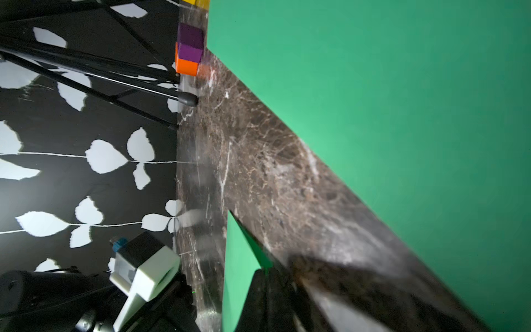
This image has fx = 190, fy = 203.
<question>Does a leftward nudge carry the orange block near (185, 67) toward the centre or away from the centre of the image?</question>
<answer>away from the centre</answer>
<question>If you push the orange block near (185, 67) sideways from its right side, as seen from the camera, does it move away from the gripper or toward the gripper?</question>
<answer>away from the gripper</answer>
